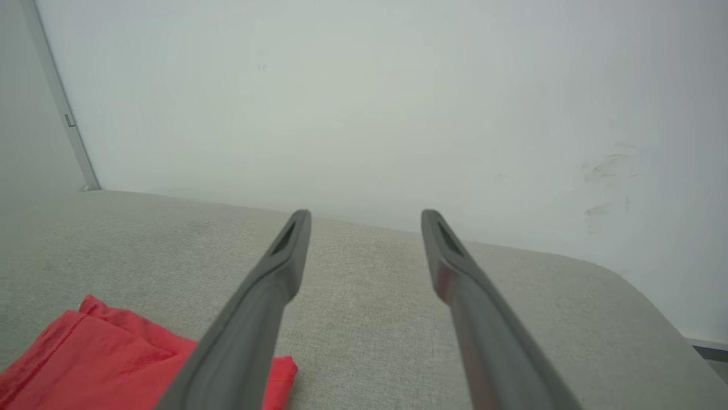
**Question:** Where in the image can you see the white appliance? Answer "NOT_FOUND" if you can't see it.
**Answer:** NOT_FOUND

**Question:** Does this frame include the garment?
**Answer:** yes

